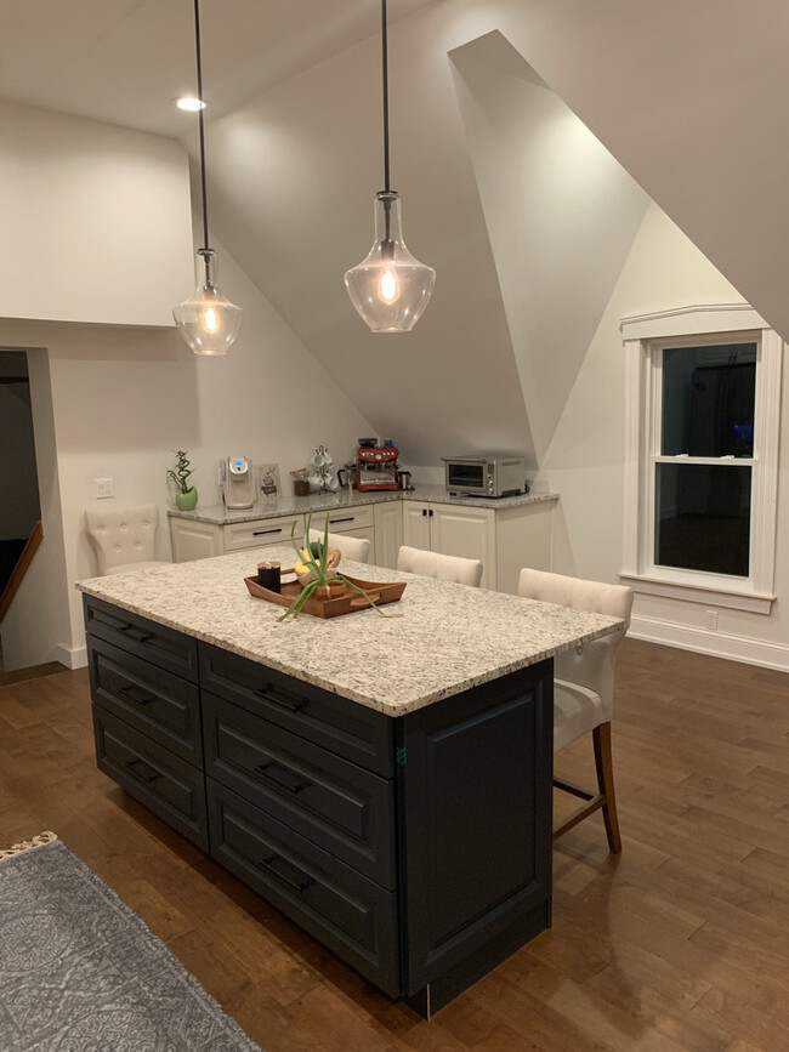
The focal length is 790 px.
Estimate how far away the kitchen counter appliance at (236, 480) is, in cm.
522.7
